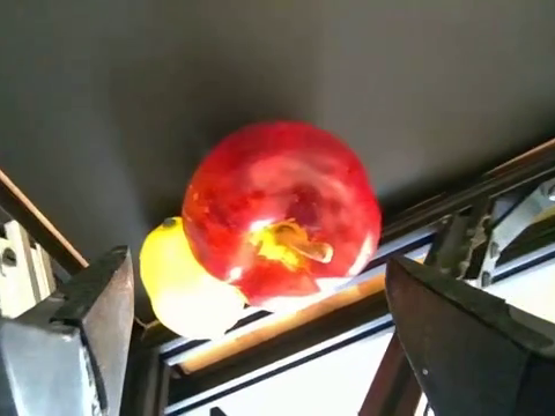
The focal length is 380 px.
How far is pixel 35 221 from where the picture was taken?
0.705ft

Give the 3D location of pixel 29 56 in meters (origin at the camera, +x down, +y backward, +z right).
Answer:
(-0.074, -0.175, -0.120)

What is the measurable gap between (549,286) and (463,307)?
0.818ft

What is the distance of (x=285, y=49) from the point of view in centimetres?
18.6

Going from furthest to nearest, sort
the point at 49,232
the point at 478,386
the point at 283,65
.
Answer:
the point at 49,232
the point at 283,65
the point at 478,386

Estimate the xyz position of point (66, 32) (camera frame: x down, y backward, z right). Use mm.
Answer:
(-83, -171, -99)

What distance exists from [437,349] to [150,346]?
229 millimetres

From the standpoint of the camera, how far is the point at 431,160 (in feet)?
0.736

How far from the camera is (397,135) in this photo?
0.215 meters

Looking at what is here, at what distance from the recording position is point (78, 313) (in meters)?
0.063

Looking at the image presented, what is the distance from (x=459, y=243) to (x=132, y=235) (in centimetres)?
19.2

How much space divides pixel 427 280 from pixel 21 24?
0.201 metres

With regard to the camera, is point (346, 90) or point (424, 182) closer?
point (346, 90)

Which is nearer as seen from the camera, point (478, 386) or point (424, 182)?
point (478, 386)

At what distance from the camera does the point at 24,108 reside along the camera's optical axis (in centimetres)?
18.7

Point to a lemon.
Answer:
[179, 284]

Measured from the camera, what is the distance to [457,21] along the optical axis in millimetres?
189

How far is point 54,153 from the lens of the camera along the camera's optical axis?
20.1cm
